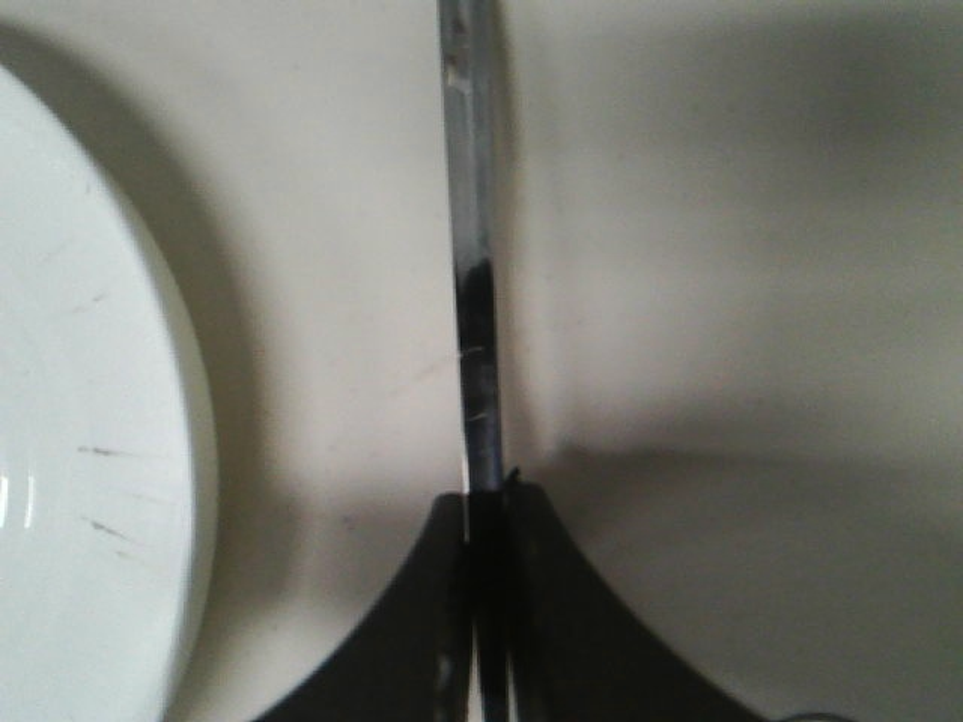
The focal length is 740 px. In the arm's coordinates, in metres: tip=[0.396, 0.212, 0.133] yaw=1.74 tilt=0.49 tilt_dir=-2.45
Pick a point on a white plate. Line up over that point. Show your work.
White plate: pixel (106, 409)
Going straight down, the gripper lands at: (510, 534)
Gap right in the picture ≈ -0.076 m
Gap up in the picture ≈ 0.023 m
Picture right, in the arm's axes = (cos(yaw), sin(yaw)) = (cos(1.74), sin(1.74)) = (-0.168, 0.986)
Picture up, in the arm's axes = (-sin(yaw), cos(yaw)) = (-0.986, -0.168)
Move = gap right * picture right + gap up * picture up = -0.076 * (-0.168, 0.986) + 0.023 * (-0.986, -0.168) = (-0.010, -0.079) m
New position = tip + move = (0.396, 0.212) + (-0.010, -0.079) = (0.386, 0.133) m
Length of the move = sqrt((-0.010)^2 + (-0.079)^2) = 0.080 m
Already lined up (within 0.02 m)? 0.080 >= 0.02, so no
